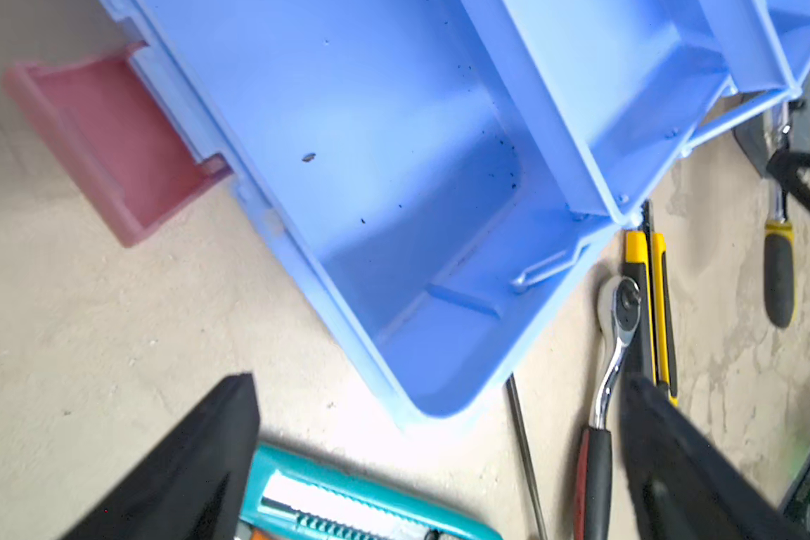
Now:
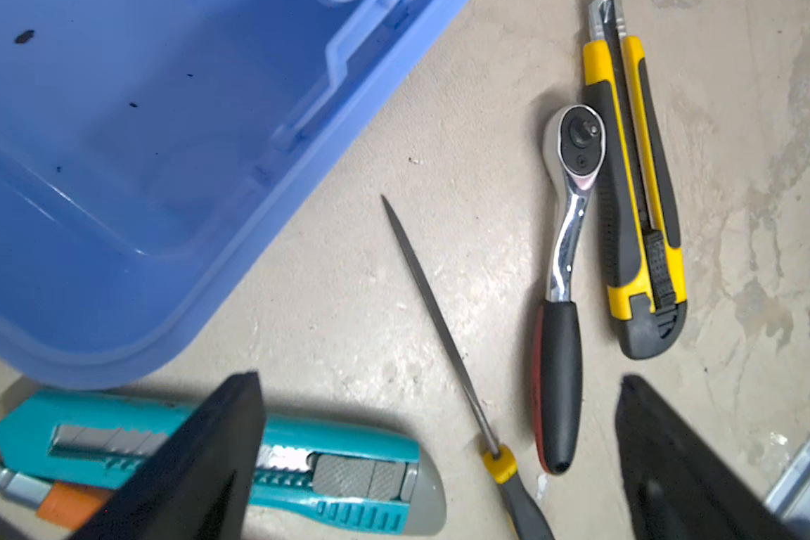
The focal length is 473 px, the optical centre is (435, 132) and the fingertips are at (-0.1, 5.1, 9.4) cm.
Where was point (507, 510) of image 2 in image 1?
out of view
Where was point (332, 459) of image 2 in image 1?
[449, 539]
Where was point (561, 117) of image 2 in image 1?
[615, 284]
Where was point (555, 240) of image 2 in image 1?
[599, 378]
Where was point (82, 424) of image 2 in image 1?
[289, 477]
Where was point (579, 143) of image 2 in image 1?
[626, 305]
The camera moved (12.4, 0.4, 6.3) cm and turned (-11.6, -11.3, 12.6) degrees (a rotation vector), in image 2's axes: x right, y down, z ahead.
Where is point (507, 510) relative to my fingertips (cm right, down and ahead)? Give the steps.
Same point in image 1: out of view, so can't triangulate
Depth ≈ 20.3 cm
Right of the camera ≈ 3.1 cm
Down from the camera ≈ 15.3 cm
From the fingertips = (right, down, depth) - fingertips = (3.1, 15.3, 20.3) - (-0.1, 5.1, 9.4) = (3.2, 10.2, 10.9) cm
Is that point where the fingertips would close? no
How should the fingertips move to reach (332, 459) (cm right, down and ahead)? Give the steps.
Same point in image 1: (449, 539)
Lens distortion: small
Without the rotation = (449, 539) rotated by (11.6, 11.3, -12.6) degrees = (607, 387)
Parallax in x = 607 - 332 = 275 px
Pixels from centre = 607 - 435 = 172 px
Depth = (focal length * move right - pixels from centre * move ahead) / parallax = (473 * 12.4 - 172 * 6.3) / 275 = (5865.2 - 1083.6) / 275 = 4781.6 / 275 = 17.4 cm
Right of the camera ≈ -3.8 cm
Down from the camera ≈ 11.3 cm
From the fingertips = (right, down, depth) - fingertips = (-3.8, 11.3, 17.4) - (-0.1, 5.1, 9.4) = (-3.7, 6.2, 8.0) cm
Is that point where the fingertips would close? no
